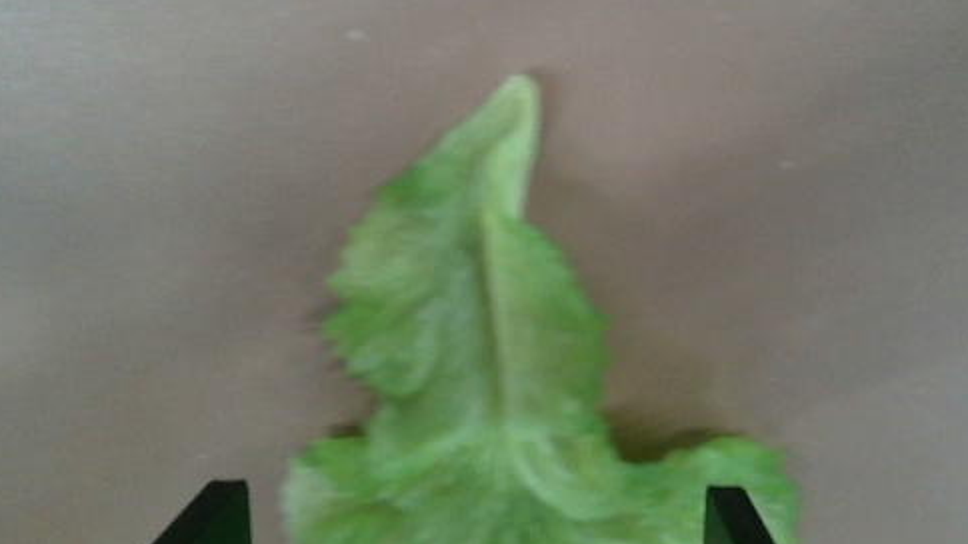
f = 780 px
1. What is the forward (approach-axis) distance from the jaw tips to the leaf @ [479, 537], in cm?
1.7 centimeters
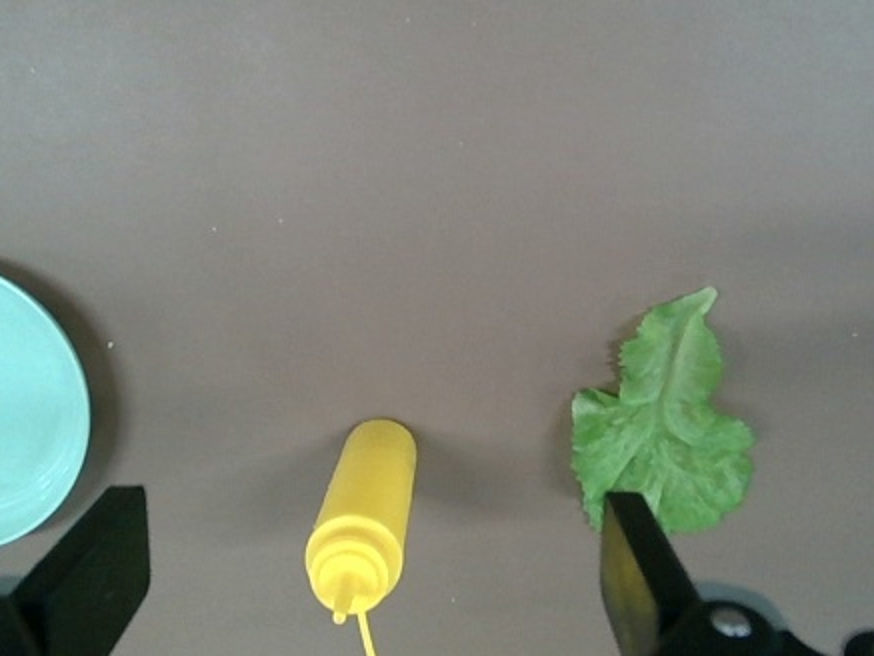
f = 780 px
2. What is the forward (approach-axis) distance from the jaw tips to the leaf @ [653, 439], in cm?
31.1 centimeters
